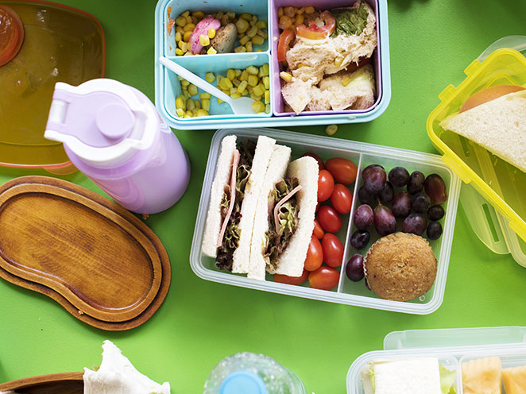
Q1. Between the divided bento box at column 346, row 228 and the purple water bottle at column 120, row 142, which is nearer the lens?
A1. The nearer one is the purple water bottle.

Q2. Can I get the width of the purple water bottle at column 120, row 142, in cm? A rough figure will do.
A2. Approximately 7 cm.

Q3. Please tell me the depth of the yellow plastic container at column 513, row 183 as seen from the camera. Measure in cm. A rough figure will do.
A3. Roughly 77 cm.

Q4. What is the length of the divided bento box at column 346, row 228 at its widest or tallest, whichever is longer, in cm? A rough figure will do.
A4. I make the divided bento box at column 346, row 228 about 21 cm.

